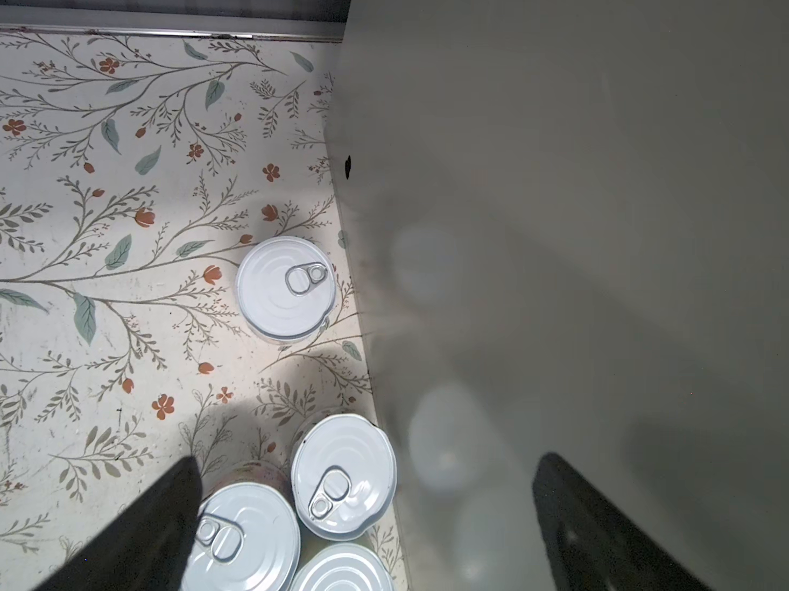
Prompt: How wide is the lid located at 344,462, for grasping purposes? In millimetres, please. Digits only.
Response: 74

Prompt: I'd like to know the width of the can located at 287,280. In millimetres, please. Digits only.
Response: 75

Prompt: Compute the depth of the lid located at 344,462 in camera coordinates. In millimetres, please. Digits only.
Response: 257

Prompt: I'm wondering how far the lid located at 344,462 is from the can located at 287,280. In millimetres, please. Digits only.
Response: 129

